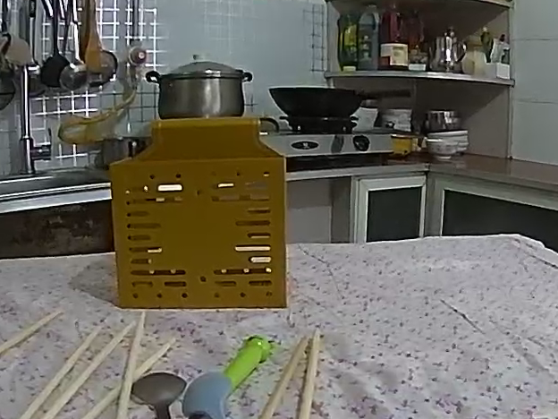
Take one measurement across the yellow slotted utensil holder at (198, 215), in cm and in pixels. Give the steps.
Actual span ≈ 15.3 cm
Edge pixels: (112, 214), (287, 212)
Span in the image = √((287 - 112)² + (214 - 212)²) = 175 px
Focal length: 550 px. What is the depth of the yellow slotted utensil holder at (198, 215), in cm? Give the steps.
Depth = focal length · actual span / span in the image = 550 · 15.3 / 175 = 48.1 cm
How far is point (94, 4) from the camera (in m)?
1.473
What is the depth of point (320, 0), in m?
2.051
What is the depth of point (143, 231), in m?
0.471
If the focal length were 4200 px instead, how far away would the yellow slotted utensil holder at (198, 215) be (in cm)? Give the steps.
Depth = focal length · actual span / span in the image = 4200 · 15.3 / 175 = 367.2 cm
